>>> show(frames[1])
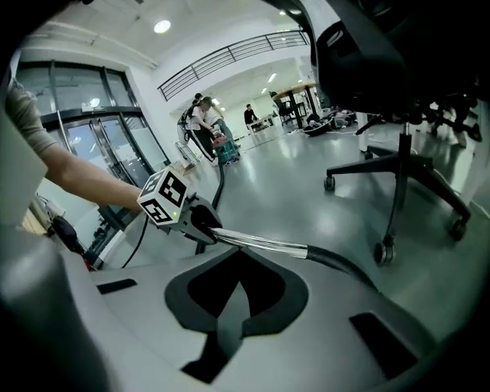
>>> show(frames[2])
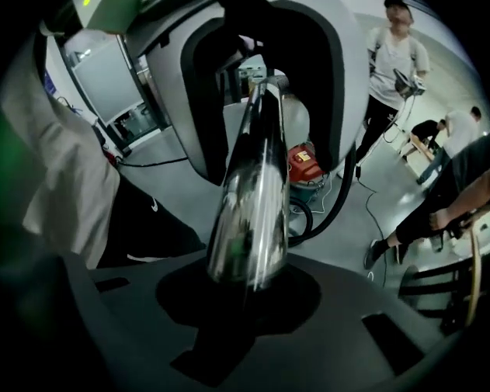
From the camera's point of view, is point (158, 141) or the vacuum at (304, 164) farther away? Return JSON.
{"value": "point (158, 141)"}

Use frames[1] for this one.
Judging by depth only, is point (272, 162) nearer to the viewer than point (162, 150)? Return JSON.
{"value": true}

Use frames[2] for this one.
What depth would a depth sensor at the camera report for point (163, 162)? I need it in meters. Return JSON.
{"value_m": 1.374}

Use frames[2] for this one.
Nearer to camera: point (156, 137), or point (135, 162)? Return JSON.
{"value": "point (135, 162)"}

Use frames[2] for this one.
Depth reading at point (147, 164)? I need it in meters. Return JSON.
{"value_m": 1.386}

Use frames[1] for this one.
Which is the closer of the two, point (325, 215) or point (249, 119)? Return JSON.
{"value": "point (325, 215)"}

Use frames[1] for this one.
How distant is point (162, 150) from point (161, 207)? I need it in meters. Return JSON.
{"value_m": 4.442}

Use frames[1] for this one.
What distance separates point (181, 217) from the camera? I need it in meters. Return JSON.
{"value_m": 0.241}

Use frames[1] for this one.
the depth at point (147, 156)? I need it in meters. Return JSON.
{"value_m": 2.759}

